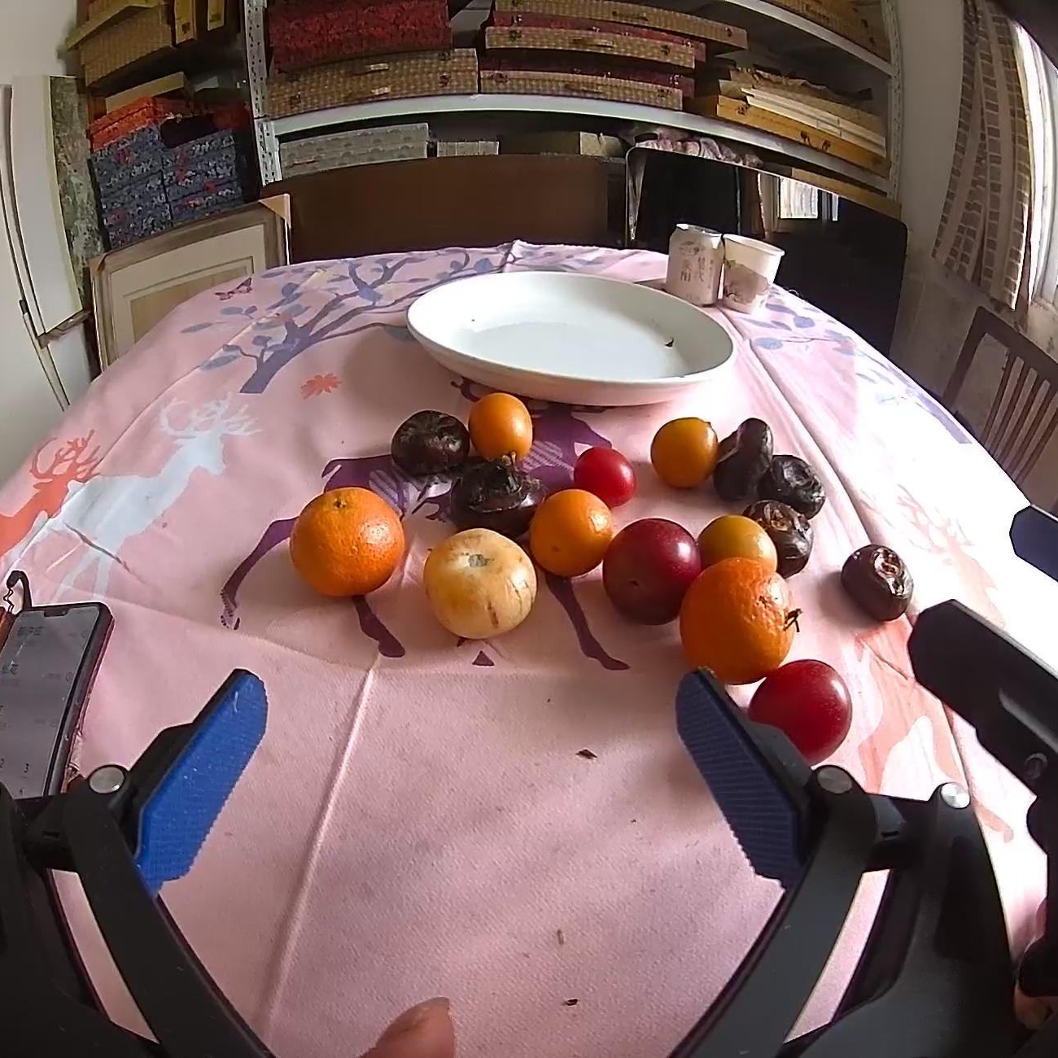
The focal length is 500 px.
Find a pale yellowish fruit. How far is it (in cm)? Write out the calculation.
Position in the image: (478, 582)
Edges: (429, 600), (532, 565)
Size in the image = √((532 − 429)² + (600 − 565)²) = 109 px
True size ≈ 3.9 cm
Distance from the camera = focal length × true size / size in the image = 500 × 3.9 / 109 = 17.9 cm
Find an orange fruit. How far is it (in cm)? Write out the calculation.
Position in the image: (347, 538)
Edges: (290, 542), (404, 542)
Size in the image = 404 − 290 = 114 px
True size ≈ 4.6 cm
Distance from the camera = focal length × true size / size in the image = 500 × 4.6 / 114 = 20.2 cm
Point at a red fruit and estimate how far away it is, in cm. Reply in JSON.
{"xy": [804, 699], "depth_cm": 12.6}
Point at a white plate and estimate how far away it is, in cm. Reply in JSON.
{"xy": [551, 336], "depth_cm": 38.8}
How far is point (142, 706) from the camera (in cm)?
16.5
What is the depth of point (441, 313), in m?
0.395
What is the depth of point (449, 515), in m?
0.241
